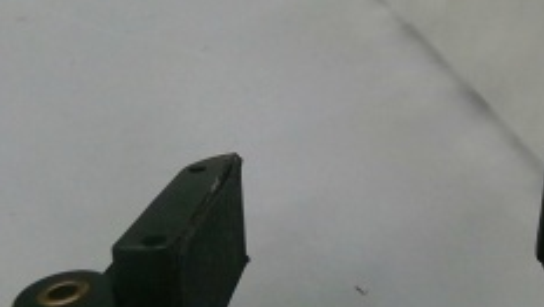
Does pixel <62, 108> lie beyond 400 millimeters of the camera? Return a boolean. False
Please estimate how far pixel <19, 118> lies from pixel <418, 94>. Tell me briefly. About 153 millimeters, straight-line.
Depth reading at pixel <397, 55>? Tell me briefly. That's 215 millimeters.
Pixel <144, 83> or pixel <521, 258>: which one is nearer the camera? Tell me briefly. Pixel <521, 258>, it seems.
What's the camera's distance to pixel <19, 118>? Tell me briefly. About 206 millimeters from the camera.
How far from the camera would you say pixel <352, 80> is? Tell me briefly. That's 207 millimeters.
